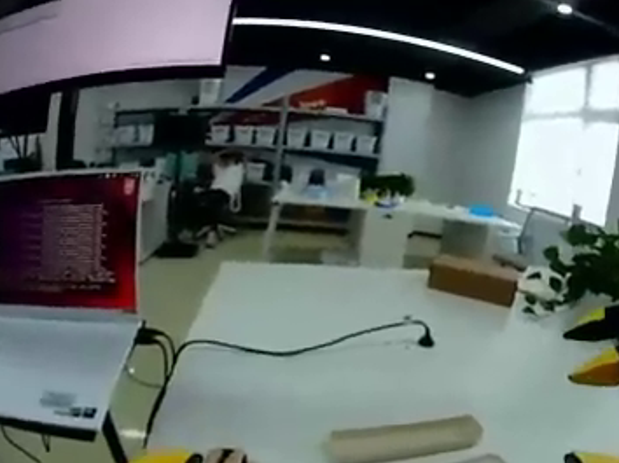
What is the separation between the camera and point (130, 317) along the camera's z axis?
0.55 meters

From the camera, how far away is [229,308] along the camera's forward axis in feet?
3.06

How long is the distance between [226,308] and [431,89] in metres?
6.25

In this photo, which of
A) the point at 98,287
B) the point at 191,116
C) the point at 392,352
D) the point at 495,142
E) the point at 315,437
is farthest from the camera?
the point at 495,142

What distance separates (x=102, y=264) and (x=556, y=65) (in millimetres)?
5003

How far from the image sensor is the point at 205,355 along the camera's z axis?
700 millimetres

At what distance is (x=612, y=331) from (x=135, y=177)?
66.8 cm

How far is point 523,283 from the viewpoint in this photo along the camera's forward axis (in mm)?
1065

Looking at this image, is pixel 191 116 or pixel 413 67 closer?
pixel 191 116

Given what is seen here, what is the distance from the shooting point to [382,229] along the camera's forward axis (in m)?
3.36

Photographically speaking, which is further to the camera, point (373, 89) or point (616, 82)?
point (373, 89)

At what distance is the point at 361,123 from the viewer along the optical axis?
19.955 feet

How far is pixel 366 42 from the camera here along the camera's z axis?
17.710 feet

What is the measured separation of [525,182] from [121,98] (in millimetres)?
6818

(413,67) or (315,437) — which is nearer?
(315,437)

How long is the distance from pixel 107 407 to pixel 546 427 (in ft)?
2.23

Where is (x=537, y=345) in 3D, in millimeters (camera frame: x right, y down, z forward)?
(580, 284, 785)

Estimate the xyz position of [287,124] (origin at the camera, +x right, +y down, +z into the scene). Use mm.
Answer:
(-418, -1767, 6009)

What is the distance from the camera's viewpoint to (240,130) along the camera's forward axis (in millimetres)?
5940

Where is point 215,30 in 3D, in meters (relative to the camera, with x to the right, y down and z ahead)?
(-0.142, -0.275, 0.444)

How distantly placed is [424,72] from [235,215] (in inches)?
160.33

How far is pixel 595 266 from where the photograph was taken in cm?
90.5

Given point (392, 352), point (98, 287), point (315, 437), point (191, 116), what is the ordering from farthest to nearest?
point (191, 116)
point (392, 352)
point (98, 287)
point (315, 437)
